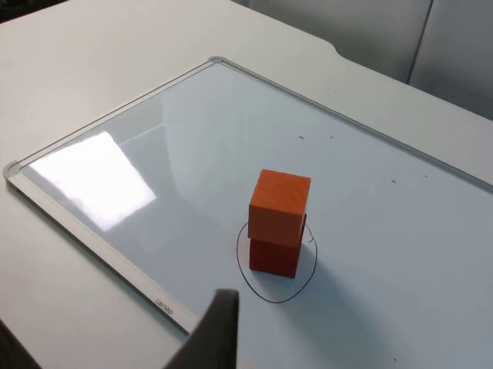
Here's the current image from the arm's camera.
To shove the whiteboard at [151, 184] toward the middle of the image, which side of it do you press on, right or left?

left

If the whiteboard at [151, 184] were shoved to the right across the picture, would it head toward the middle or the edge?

the middle

